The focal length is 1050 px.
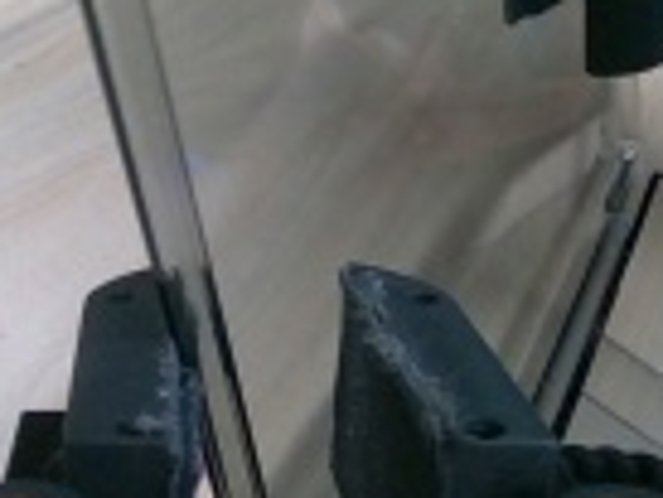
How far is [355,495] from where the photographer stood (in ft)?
0.31

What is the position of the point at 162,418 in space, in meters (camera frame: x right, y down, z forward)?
(-0.013, 0.013, 0.078)

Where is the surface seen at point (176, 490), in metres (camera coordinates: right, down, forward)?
(-0.011, 0.018, 0.076)

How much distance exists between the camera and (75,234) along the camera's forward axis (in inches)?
8.70

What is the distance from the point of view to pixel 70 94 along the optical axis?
25.2 centimetres

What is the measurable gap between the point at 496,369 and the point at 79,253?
0.15 meters

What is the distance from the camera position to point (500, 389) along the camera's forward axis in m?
0.08

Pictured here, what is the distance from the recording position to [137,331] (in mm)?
92

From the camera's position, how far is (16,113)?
0.24 meters

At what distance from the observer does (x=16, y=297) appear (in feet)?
0.66

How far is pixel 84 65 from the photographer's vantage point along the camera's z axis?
0.26m

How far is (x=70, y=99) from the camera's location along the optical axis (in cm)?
25.1

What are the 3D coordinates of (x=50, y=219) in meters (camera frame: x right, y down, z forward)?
(-0.060, -0.006, 0.220)
